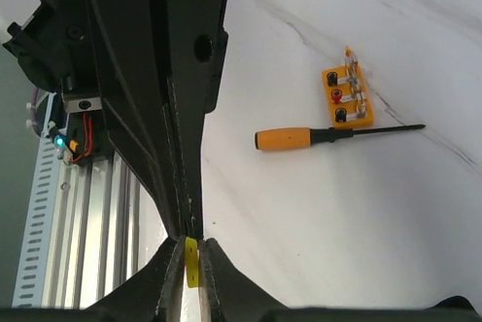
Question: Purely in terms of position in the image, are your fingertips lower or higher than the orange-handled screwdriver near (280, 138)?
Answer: lower

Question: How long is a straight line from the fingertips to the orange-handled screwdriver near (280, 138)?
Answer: 0.268 metres

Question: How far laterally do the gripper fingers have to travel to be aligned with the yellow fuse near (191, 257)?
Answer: 0.003 metres right

